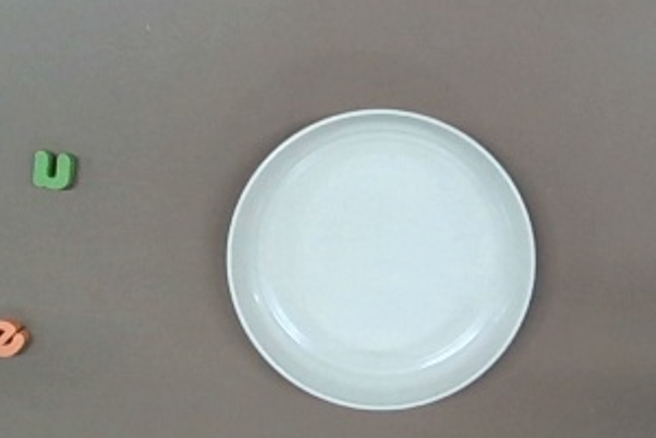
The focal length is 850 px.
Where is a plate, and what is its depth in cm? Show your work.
Location: (379, 248)
Opposite edges: (228, 259), (534, 259)
Size in the image = 534 - 228 = 306 px
True size: about 19.8 cm
Depth = focal length * true size / size in the image = 850 * 19.8 / 306 = 55.0 cm
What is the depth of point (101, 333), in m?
0.579
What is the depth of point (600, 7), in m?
0.542
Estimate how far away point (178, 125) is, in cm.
55.4
